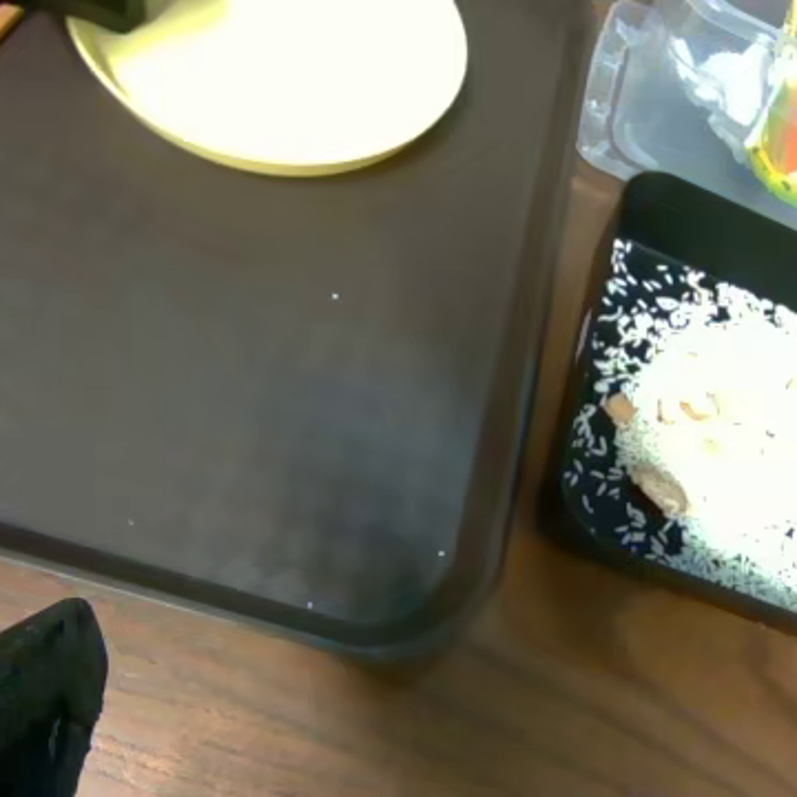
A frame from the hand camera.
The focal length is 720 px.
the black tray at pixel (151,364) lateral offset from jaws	11.3 centimeters left
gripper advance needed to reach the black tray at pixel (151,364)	18.3 centimeters
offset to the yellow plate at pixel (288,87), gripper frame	7.6 centimeters left, 6.3 centimeters up, 30.1 centimeters forward
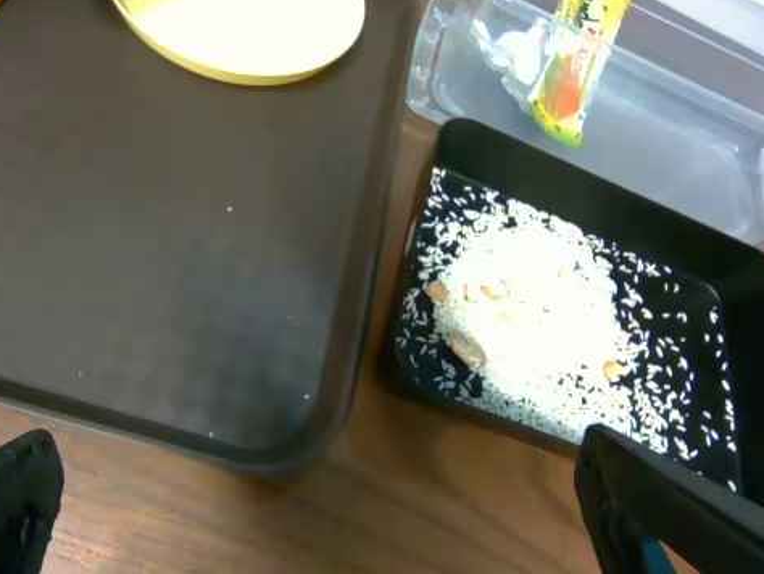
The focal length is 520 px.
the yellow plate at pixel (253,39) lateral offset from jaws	4.0 centimeters left
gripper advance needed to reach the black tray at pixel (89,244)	18.8 centimeters
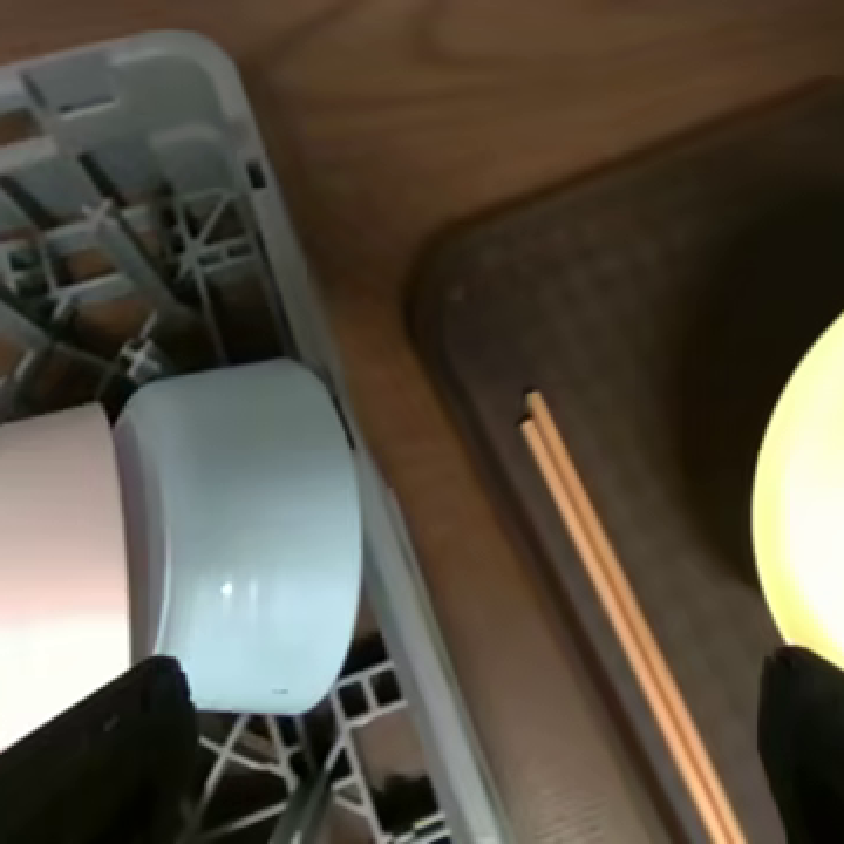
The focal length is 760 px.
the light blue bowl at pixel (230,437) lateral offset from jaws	6.5 centimeters left
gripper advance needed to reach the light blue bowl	12.0 centimeters
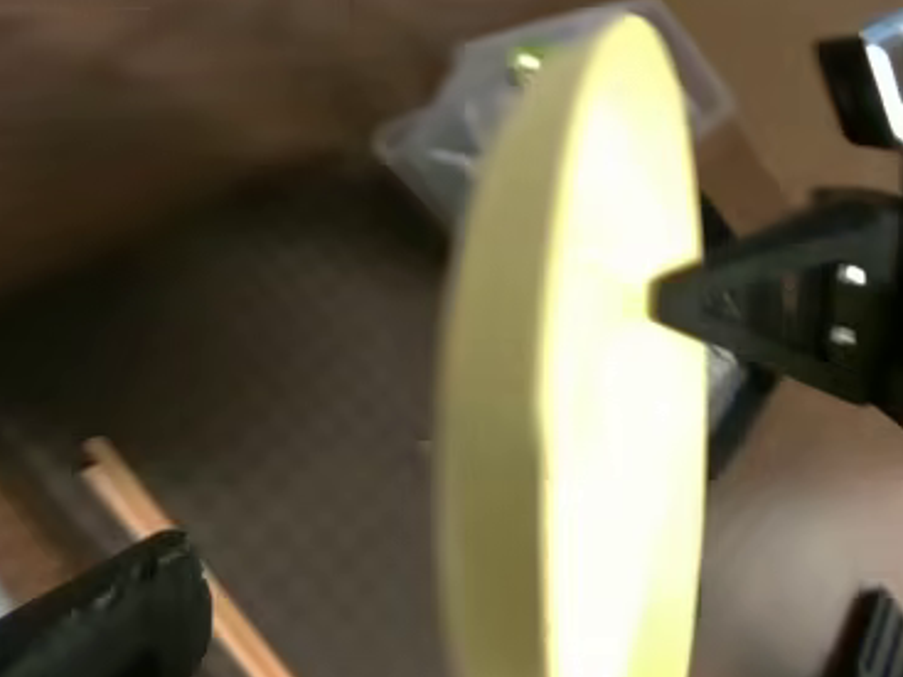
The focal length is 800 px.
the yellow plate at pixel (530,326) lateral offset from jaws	0.2 centimeters left
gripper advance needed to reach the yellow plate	4.5 centimeters
